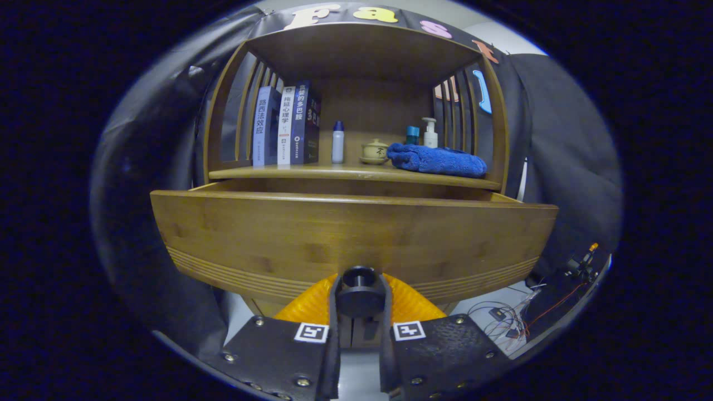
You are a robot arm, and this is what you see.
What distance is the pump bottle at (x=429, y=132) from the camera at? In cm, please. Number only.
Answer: 48.6
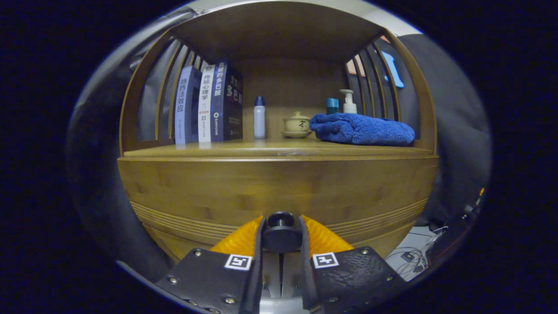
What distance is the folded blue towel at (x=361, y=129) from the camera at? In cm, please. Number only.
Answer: 21.8
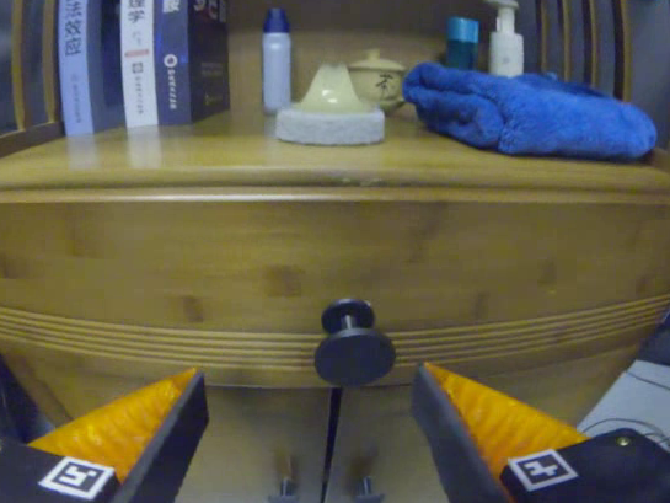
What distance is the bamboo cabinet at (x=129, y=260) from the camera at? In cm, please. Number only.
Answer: 18.4
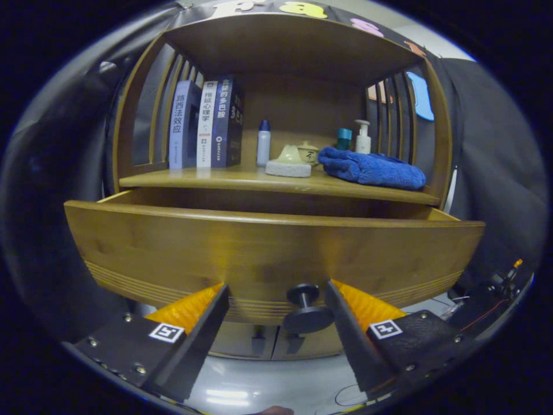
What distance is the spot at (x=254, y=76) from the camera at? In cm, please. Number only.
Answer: 45.5
